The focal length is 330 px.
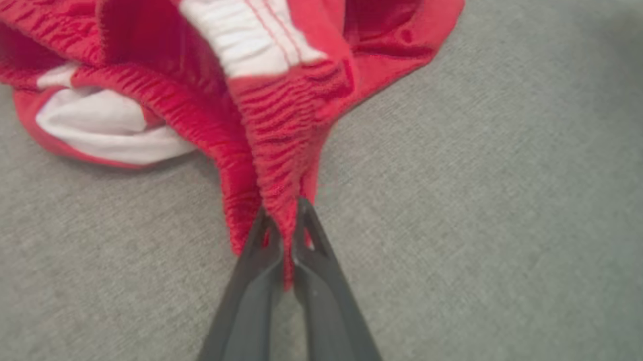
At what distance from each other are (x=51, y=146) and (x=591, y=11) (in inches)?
14.12

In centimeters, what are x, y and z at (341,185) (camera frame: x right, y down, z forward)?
(0.8, 0.2, 13.9)

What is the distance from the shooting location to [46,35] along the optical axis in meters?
0.116

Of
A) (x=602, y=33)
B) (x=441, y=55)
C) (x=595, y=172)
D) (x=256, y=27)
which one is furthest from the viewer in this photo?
(x=602, y=33)

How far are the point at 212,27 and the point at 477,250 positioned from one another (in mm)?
123

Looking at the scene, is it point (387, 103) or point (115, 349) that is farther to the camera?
point (387, 103)

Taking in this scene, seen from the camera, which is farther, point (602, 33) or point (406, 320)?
point (602, 33)

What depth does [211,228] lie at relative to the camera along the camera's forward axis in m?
0.120

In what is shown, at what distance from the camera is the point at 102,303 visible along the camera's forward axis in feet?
0.333

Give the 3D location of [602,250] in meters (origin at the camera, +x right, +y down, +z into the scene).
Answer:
(0.118, 0.030, 0.145)

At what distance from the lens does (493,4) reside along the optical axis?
0.781 feet

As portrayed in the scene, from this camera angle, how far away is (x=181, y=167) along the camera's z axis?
5.18 inches

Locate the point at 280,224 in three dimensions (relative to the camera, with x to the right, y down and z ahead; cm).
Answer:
(-1.1, 1.2, 8.9)

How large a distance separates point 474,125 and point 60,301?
0.612ft

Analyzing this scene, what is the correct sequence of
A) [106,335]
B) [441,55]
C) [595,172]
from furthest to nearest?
[441,55]
[595,172]
[106,335]

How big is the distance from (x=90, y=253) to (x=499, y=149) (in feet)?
0.587

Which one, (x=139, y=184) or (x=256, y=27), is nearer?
(x=256, y=27)

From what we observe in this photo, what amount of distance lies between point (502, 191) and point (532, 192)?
0.050ft

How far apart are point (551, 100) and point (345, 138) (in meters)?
0.124

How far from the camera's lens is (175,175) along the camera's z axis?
5.08 inches

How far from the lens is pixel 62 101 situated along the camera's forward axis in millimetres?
117

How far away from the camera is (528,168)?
0.528 ft

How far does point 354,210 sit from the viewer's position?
5.30 inches
